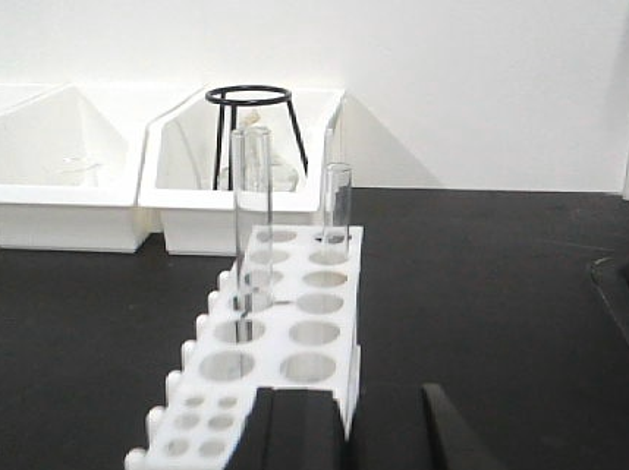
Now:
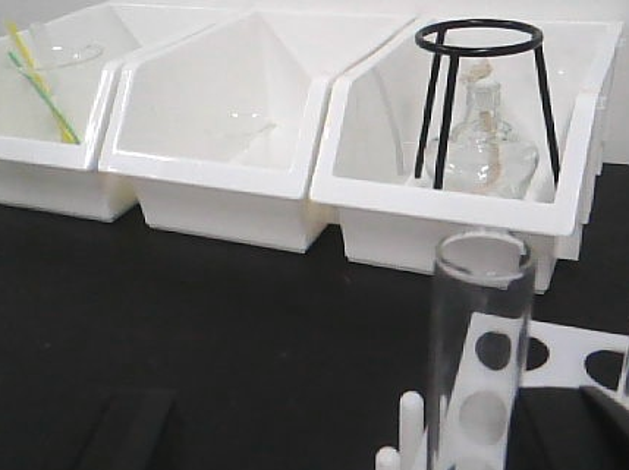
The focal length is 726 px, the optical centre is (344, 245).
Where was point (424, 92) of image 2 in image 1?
[214, 135]
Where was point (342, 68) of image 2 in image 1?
[153, 117]
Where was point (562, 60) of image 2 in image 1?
[306, 115]
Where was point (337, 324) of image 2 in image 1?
[168, 287]
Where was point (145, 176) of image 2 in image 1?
[2, 201]
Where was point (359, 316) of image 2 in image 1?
[183, 282]
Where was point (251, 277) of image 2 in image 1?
[96, 269]
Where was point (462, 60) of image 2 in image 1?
[239, 109]
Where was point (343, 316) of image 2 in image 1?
[171, 283]
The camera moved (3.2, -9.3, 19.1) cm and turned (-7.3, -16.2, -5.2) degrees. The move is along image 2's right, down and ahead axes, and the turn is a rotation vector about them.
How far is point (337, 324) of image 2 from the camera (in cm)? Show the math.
Same point in image 1: (168, 287)
Lens distortion: small
Without the rotation = (168, 287) rotated by (7.3, 16.2, 5.2) degrees = (378, 187)
Shift in y = 187 − 324 = -137 px
Pixels from centre = 187 − 245 = -58 px
Depth = (focal length × move down − pixels from centre × move ahead) / shift = (726 × (-9.3) − (-58) × 19.1) / (-137) = (-6751.8 − (-1107.8)) / (-137) = -5644 / (-137) = 41.2 cm
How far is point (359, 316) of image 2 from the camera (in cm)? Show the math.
Same point in image 1: (183, 282)
Lens distortion: small
Without the rotation = (183, 282) rotated by (7.3, 16.2, 5.2) degrees = (392, 184)
Shift in y = 184 − 316 = -132 px
Pixels from centre = 184 − 245 = -61 px
Depth = (focal length × move down − pixels from centre × move ahead) / shift = (726 × (-9.3) − (-61) × 19.1) / (-132) = (-6751.8 − (-1165.1)) / (-132) = -5586.7 / (-132) = 42.3 cm
